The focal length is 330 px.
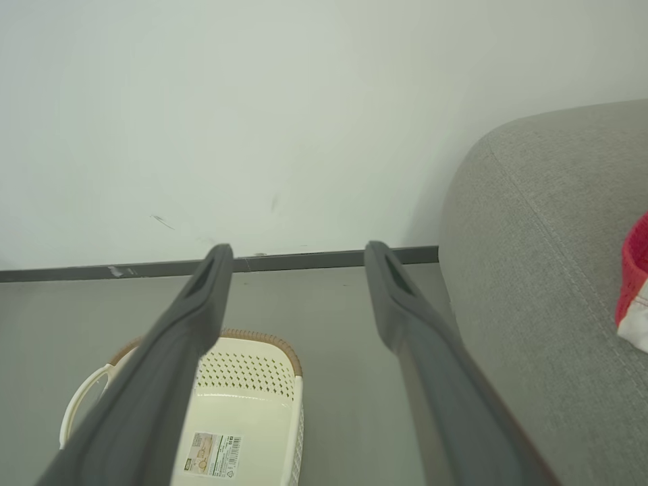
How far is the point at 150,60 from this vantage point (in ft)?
1.43

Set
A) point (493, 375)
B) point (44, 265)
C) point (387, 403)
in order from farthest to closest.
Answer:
point (44, 265) → point (387, 403) → point (493, 375)

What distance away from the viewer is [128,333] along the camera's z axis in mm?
641

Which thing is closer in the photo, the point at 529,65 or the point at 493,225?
the point at 493,225

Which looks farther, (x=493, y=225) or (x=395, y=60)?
(x=395, y=60)

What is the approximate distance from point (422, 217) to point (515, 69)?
24.4cm

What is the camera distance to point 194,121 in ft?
1.63

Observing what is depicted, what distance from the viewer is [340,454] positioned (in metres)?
0.46

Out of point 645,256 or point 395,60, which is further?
point 395,60

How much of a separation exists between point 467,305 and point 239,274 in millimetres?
473

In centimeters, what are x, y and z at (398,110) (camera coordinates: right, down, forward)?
(10.1, -18.4, 47.7)

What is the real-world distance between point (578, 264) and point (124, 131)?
60.1 cm

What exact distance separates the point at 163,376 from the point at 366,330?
22.05 inches

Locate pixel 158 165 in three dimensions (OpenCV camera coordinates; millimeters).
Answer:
(-288, -137, 553)

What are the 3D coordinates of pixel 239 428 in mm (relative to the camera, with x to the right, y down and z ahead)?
(-127, 278, 493)

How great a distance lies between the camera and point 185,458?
465mm

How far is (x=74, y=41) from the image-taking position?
1.378 ft

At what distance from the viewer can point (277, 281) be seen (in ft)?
2.31

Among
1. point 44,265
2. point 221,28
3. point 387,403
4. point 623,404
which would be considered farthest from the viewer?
point 44,265

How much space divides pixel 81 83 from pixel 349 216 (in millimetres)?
481

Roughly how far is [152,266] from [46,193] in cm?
26.1

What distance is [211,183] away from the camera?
0.57m

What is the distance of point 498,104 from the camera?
467 mm
